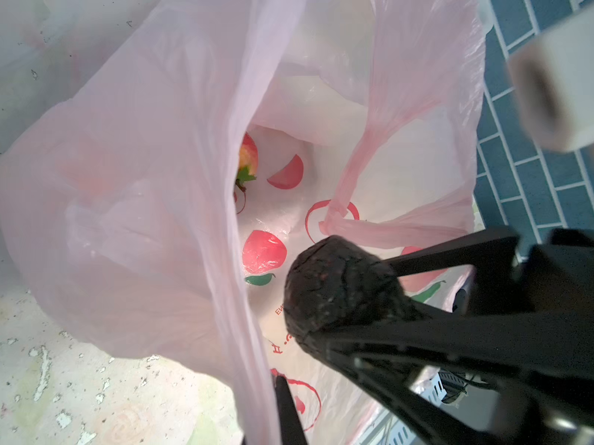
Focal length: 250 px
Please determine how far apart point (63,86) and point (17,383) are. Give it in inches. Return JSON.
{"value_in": 9.9}
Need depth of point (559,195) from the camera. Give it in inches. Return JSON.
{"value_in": 20.8}
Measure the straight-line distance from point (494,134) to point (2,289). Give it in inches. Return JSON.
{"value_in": 30.8}
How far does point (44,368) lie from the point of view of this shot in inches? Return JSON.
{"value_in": 7.4}
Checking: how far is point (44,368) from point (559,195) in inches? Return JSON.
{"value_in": 31.7}
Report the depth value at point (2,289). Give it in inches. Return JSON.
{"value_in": 7.2}
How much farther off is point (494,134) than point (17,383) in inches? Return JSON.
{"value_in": 15.2}
